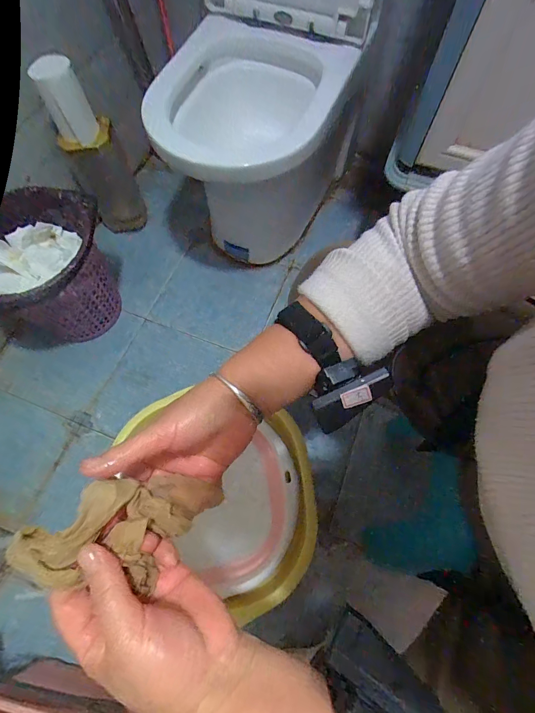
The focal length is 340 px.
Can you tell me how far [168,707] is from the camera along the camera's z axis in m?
0.187

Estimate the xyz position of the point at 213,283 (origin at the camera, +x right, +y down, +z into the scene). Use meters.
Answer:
(-0.150, -0.201, 0.934)

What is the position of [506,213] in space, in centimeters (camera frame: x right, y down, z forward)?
(13.8, -8.3, 19.6)

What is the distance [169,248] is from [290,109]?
468 mm

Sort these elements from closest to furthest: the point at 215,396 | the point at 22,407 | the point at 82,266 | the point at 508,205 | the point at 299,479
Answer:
the point at 508,205 < the point at 215,396 < the point at 299,479 < the point at 82,266 < the point at 22,407

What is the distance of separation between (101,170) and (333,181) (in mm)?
637

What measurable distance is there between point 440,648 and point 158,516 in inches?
10.60

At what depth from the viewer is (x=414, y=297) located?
11.08 inches

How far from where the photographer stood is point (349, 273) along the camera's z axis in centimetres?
28.1

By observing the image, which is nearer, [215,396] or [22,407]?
[215,396]

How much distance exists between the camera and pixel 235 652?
0.702 ft

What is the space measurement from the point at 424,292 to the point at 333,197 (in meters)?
0.885

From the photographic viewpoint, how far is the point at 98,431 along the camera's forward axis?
770 mm

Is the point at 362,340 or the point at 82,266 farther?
the point at 82,266

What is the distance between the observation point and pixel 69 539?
213mm

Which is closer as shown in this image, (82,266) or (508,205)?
(508,205)

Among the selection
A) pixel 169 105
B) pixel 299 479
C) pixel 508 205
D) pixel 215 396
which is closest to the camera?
pixel 508 205

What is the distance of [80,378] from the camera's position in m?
0.821

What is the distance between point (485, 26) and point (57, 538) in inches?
28.64

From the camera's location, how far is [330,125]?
826mm

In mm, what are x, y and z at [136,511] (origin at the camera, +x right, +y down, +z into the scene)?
(-98, 116, 254)

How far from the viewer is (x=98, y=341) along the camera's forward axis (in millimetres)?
862

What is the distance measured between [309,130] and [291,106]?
7.9cm
